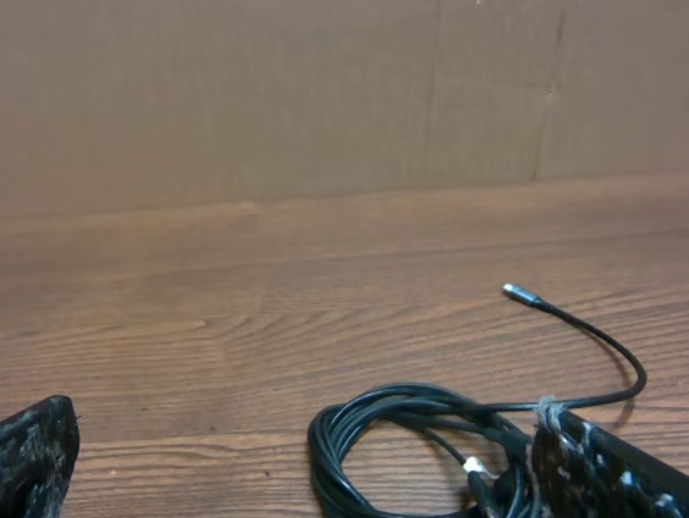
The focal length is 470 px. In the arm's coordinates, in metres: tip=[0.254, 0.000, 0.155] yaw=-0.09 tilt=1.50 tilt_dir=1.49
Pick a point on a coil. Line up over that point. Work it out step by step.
Coil: at (332, 432)
Where the gripper would land: below the image
Offset right in the image ≈ 0.004 m
Offset up in the image ≈ 0.125 m
Image right, in the arm's axes = (cos(yaw), sin(yaw)) = (cos(-0.09), sin(-0.09)) = (0.996, -0.090)
Image up, in the arm's axes = (-sin(yaw), cos(yaw)) = (0.090, 0.996)
Move = offset right · image right + offset up · image up = 0.004 · (0.996, -0.090) + 0.125 · (0.090, 0.996) = (0.015, 0.124) m
New position = tip + move = (0.254, 0.000) + (0.015, 0.124) = (0.269, 0.124) m
Length of the move = √(0.015² + 0.124²) = 0.125 m
Lined up already (within 0.02 m)? 0.125 ≥ 0.02, so no
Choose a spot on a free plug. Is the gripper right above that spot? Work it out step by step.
Free plug: at (515, 292)
Where the gripper would land: below the image
Offset right in the image ≈ 0.165 m
Offset up in the image ≈ 0.267 m
Image right, in the arm's axes = (cos(yaw), sin(yaw)) = (cos(-0.09), sin(-0.09)) = (0.996, -0.090)
Image up, in the arm's axes = (-sin(yaw), cos(yaw)) = (0.090, 0.996)
Move = offset right · image right + offset up · image up = 0.165 · (0.996, -0.090) + 0.267 · (0.090, 0.996) = (0.188, 0.251) m
New position = tip + move = (0.254, 0.000) + (0.188, 0.251) = (0.442, 0.251) m
Length of the move = √(0.188² + 0.251²) = 0.314 m
Lined up (within 0.02 m)? 0.314 ≥ 0.02, so no
